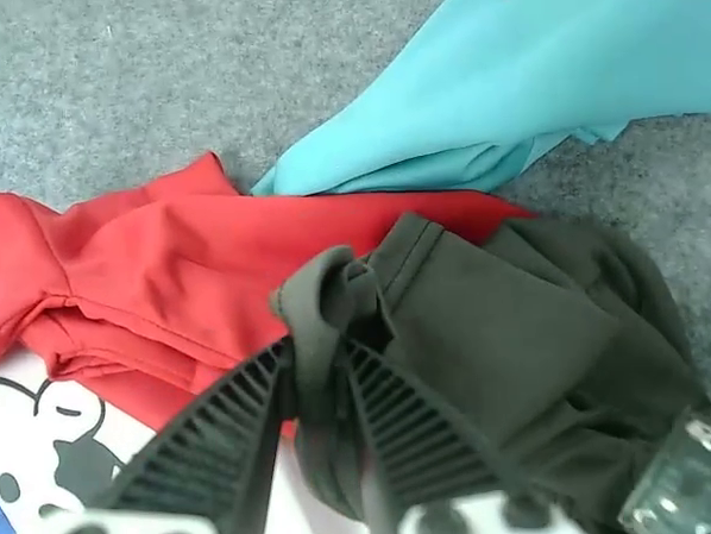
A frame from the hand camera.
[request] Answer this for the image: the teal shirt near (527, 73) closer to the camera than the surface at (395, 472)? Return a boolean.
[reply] false
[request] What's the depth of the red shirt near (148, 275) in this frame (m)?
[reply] 0.205 m
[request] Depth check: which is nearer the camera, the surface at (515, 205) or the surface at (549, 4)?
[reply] the surface at (549, 4)
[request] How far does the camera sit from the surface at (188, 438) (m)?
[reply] 0.094 m
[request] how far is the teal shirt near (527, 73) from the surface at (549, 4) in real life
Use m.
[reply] 0.035 m
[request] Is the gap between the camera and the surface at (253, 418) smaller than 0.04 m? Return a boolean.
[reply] false
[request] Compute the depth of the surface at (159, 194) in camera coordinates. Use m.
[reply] 0.273 m
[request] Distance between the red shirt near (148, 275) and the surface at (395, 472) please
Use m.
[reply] 0.149 m
